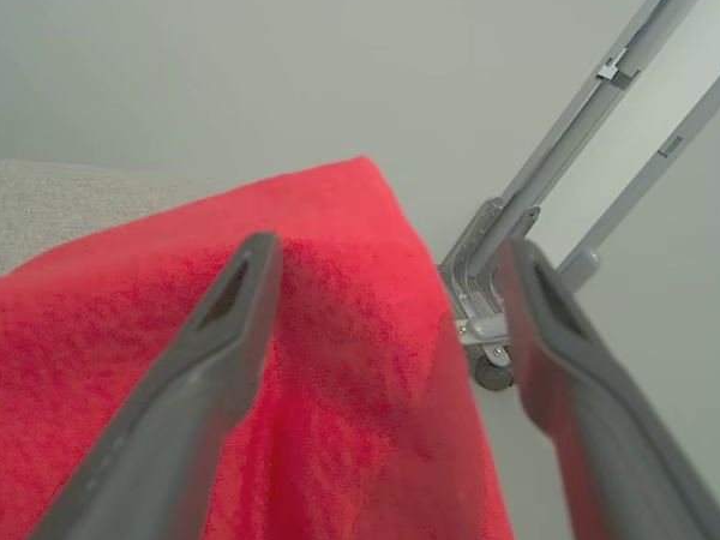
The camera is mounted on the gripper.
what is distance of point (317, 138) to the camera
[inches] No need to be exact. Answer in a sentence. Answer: The camera is separated from point (317, 138) by 27 in.
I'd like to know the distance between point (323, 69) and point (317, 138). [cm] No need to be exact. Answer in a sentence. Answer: The 3D distance between point (323, 69) and point (317, 138) comes to 9 cm.
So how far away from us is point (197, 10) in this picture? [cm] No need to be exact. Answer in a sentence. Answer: The distance from the camera to point (197, 10) is 55 cm.
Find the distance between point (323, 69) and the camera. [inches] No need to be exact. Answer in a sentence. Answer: The depth of point (323, 69) is 25 in.
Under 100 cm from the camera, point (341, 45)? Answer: yep
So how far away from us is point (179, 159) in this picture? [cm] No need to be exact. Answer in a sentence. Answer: The distance from the camera to point (179, 159) is 65 cm.
